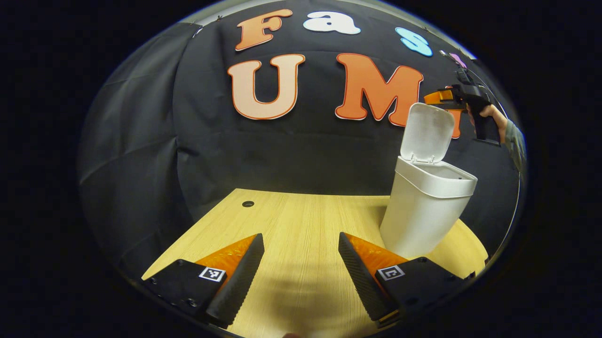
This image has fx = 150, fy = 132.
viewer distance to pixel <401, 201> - 33 cm.
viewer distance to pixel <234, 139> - 54 cm.
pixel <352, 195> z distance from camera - 65 cm.
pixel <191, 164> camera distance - 49 cm.
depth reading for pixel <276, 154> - 57 cm.
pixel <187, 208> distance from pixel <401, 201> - 77 cm.
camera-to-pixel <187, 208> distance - 49 cm.
